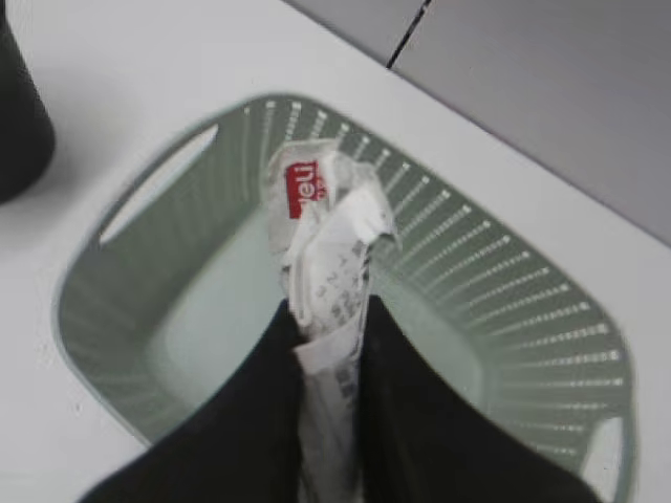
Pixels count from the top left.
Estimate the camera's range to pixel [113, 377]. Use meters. Approximately 0.196 m.
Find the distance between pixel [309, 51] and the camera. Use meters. It's roughly 0.336 m from the lens.
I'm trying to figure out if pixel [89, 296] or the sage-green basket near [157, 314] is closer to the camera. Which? That's pixel [89, 296].
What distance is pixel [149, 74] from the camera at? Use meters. About 0.301 m.
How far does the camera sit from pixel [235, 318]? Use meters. Estimated at 0.260 m.
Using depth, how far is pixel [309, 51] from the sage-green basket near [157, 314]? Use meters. About 0.194 m, straight-line.
